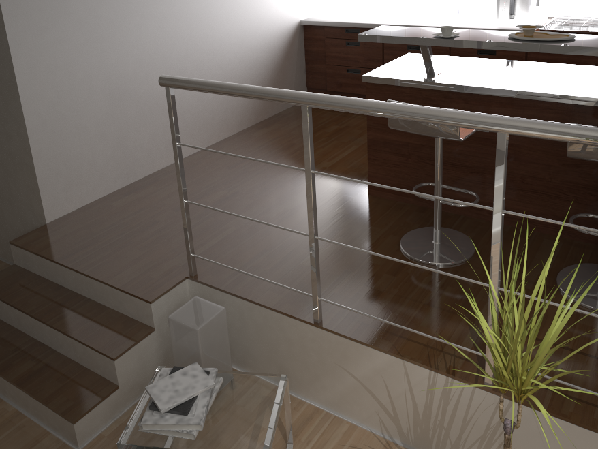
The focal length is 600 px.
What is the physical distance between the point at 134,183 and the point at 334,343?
2.16 m

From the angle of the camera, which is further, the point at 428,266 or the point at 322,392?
the point at 428,266

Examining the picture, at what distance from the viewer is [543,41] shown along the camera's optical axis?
277 cm

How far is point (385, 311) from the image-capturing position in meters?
2.79

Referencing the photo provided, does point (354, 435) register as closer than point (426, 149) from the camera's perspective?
Yes

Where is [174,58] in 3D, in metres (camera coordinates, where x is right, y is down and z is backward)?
(-0.93, -1.22, -4.27)

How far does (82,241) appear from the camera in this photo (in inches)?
138

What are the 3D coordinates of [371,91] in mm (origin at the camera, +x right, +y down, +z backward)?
(438, -794, -3518)

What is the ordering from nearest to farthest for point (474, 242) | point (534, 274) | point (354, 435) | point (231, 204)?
1. point (354, 435)
2. point (534, 274)
3. point (474, 242)
4. point (231, 204)

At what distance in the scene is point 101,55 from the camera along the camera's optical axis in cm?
374

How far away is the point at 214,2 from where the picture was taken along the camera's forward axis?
176 inches

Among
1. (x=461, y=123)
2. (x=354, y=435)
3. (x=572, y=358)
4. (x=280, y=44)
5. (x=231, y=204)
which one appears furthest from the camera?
(x=280, y=44)

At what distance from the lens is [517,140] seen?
3158 millimetres

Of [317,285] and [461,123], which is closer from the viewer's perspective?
[461,123]

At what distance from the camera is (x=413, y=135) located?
3.49 meters

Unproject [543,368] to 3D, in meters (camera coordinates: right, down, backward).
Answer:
(0.57, 0.33, -1.47)

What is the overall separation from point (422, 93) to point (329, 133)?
1.66 meters

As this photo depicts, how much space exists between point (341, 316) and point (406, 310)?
296 millimetres

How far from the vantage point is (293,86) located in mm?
5640

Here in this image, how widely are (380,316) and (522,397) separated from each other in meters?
1.24

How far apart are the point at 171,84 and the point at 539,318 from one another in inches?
73.9

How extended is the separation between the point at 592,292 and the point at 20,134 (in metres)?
3.19

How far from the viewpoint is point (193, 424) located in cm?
227
